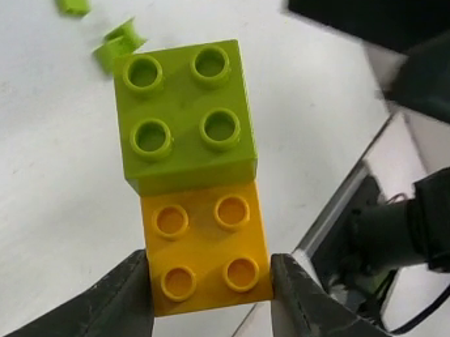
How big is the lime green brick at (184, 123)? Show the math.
Physical size ≈ 3.4 cm
Opposite edges: (175, 49), (193, 189)
Apparent size = sqrt((193 - 175)^2 + (189 - 49)^2) = 141 px
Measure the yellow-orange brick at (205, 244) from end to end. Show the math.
Physical size ≈ 3.1 cm
Opposite edges: (198, 190), (215, 307)
Apparent size = sqrt((215 - 198)^2 + (307 - 190)^2) = 118 px
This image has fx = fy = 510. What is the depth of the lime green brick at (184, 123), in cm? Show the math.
Distance from the camera = focal length * physical size / apparent size = 510 * 3.4 / 141 = 12.3 cm
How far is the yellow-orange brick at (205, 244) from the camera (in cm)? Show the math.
Distance from the camera = focal length * physical size / apparent size = 510 * 3.1 / 118 = 13.4 cm
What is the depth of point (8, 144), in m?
0.234
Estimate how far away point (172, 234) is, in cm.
13.1
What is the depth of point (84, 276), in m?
0.252
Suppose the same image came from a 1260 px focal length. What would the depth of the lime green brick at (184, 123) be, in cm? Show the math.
Distance from the camera = focal length * physical size / apparent size = 1260 * 3.4 / 141 = 30.4 cm
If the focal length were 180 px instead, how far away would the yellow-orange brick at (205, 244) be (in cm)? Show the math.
Distance from the camera = focal length * physical size / apparent size = 180 * 3.1 / 118 = 4.7 cm
